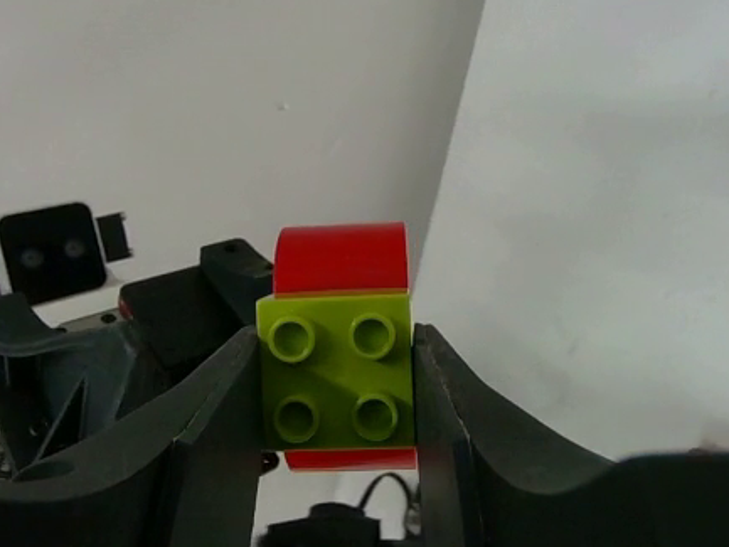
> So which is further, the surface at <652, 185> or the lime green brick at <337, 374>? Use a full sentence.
Ranking the surface at <652, 185> and the lime green brick at <337, 374> by depth, the farther comes out as the surface at <652, 185>.
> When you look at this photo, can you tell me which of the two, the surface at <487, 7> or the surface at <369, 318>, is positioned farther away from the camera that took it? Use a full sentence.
Between the surface at <487, 7> and the surface at <369, 318>, the one lying at greater depth is the surface at <487, 7>.
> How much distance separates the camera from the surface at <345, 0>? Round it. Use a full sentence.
The scene depth at the surface at <345, 0> is 0.68 m.
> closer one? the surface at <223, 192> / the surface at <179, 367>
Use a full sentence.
Comparing the surface at <223, 192> with the surface at <179, 367>, the nearer to the camera is the surface at <179, 367>.
